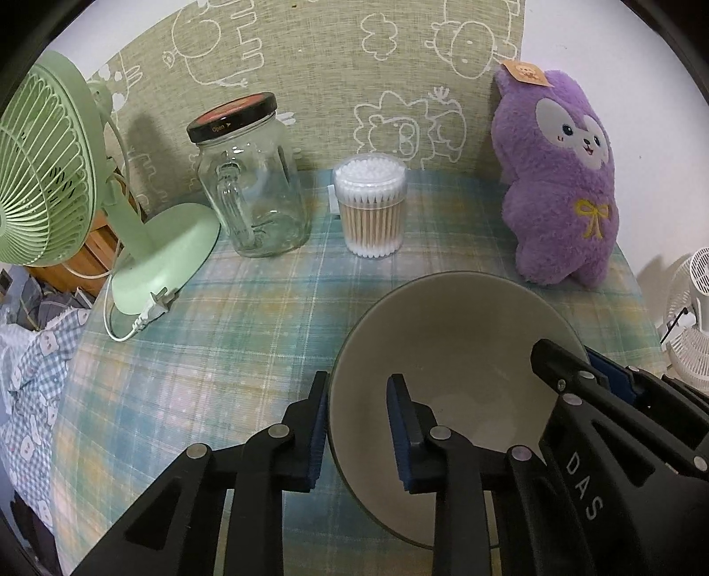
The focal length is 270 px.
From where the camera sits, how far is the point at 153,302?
0.206 metres

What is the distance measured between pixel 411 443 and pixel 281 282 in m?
0.183

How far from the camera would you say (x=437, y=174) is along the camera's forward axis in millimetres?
283

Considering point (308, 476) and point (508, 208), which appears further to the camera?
point (508, 208)

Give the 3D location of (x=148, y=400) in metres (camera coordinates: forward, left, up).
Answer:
(0.173, 0.179, -0.078)

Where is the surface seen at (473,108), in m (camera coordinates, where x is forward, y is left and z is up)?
(0.210, -0.122, 0.210)

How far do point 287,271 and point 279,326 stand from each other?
0.054m

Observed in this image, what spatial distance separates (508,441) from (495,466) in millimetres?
89

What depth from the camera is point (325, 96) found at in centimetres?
21.9

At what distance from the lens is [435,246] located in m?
0.234

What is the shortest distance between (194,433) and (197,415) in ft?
0.047

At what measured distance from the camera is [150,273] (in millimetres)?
227

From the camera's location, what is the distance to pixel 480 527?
40mm

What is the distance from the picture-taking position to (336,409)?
4.02 inches

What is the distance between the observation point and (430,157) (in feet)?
0.895

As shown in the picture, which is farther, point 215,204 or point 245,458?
point 215,204

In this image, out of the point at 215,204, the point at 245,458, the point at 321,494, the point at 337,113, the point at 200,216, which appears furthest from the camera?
the point at 200,216

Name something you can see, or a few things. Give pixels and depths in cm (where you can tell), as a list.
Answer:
- black lid (232, 121): 13.3 cm
- large olive-grey bowl (461, 337): 14.4 cm
- green desk fan (49, 177)
- purple plush toy (563, 186): 15.1 cm
